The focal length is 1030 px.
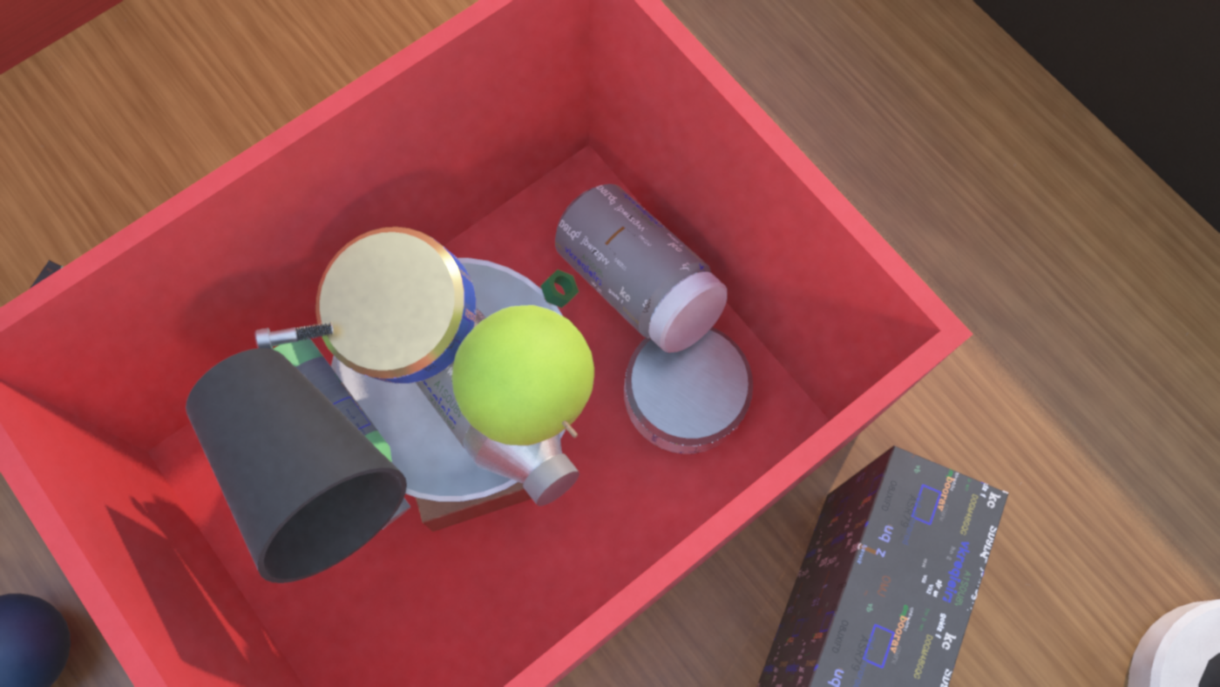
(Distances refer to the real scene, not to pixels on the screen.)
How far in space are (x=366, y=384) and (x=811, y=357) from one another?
28.5cm

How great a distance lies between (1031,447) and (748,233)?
0.263 m

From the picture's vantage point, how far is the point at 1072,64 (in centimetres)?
77.4

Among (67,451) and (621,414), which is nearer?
(67,451)

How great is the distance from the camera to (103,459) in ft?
1.928

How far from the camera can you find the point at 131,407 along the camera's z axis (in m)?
0.631

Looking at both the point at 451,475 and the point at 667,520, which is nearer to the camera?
the point at 451,475

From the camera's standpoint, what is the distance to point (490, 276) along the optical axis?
2.134 ft

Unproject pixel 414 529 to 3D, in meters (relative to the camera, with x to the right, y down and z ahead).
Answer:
(-0.130, 0.123, 0.681)

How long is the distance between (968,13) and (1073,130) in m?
0.124

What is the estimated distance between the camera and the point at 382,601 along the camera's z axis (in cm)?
66.6

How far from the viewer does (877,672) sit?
1.664ft

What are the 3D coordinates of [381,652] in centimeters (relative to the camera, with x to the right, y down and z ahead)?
(-14.6, 19.7, 65.7)

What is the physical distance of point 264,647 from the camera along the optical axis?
2.055 feet

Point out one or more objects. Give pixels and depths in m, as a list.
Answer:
- bolt (291, 335): 0.553 m
- can (688, 392): 0.677 m

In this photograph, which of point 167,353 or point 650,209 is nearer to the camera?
point 167,353

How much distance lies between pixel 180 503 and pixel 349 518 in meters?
0.204

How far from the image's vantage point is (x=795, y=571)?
680 mm
